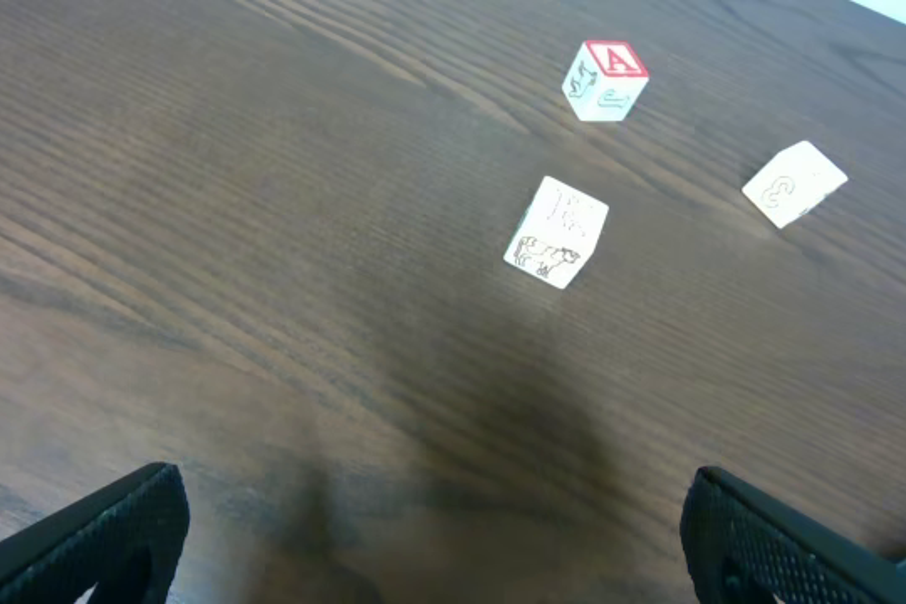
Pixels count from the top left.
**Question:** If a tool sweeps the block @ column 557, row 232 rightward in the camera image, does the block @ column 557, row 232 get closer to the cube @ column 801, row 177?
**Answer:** yes

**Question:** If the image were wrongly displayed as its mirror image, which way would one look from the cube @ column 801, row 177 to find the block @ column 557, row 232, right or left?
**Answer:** right

